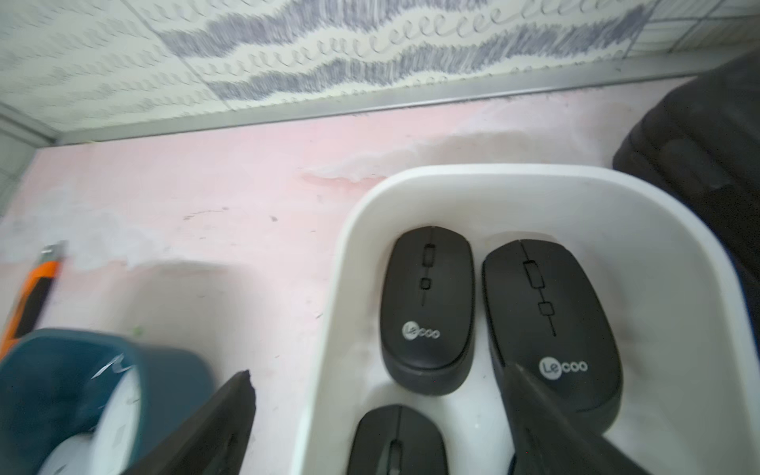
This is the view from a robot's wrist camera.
**Looking at this photo directly, which side of the picture is the white storage box near (653, 259) on, left or right?**
right

**Suppose another picture is butted against this photo's left edge. Is the white storage box near (653, 259) nearer that shared border than the opposite edge?**
no

